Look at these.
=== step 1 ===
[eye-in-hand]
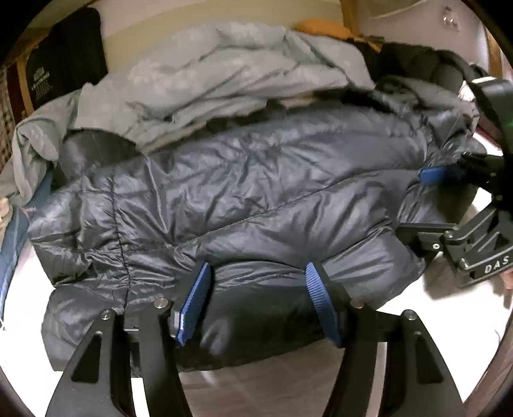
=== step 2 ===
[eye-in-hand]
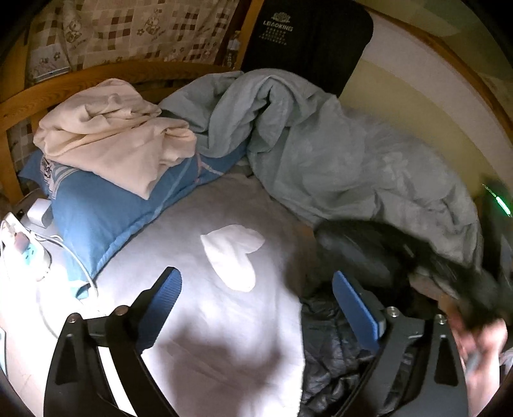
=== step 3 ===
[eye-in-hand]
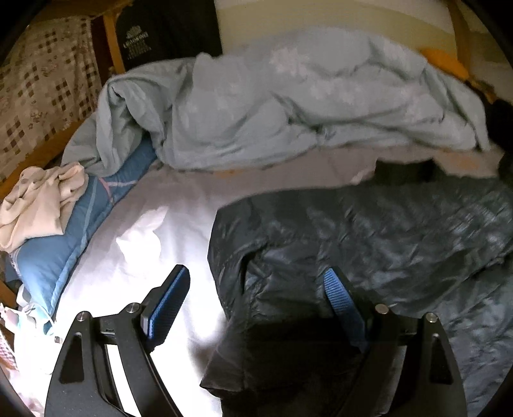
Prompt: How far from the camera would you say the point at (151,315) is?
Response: 65 millimetres.

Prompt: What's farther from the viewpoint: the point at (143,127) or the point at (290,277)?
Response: The point at (143,127).

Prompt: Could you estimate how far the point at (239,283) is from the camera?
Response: 123 millimetres.

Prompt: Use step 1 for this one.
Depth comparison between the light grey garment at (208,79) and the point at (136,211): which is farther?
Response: The light grey garment at (208,79).

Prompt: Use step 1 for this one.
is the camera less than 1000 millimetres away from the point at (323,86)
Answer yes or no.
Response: Yes.

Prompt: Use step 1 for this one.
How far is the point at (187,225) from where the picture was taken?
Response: 134 millimetres.

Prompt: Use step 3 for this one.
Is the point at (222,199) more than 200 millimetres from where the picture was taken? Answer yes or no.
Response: Yes.

